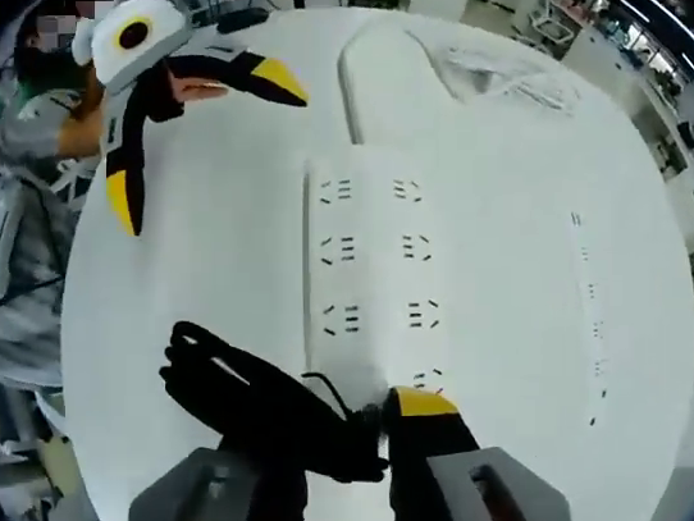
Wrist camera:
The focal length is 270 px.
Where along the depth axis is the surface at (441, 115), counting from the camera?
26.4 cm
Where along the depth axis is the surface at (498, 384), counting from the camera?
18.0 cm
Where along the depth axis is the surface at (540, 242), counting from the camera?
21.8 cm
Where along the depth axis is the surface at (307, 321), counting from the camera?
19.5 cm
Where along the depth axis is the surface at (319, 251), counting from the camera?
18.8 cm
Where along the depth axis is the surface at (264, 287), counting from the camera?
20.6 cm
